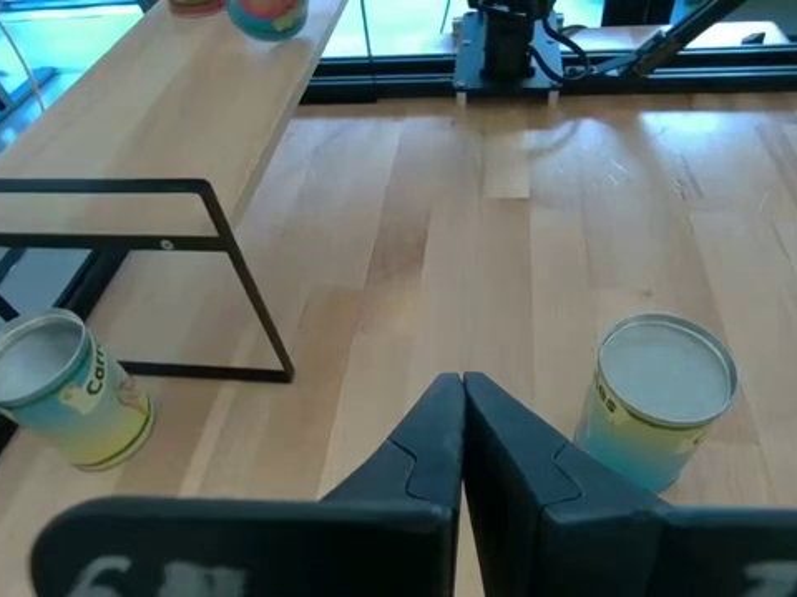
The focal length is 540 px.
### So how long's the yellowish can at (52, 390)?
It comes to about 114 mm.

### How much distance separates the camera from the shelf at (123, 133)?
Approximately 378 mm.

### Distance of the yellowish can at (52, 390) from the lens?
Around 307 mm.

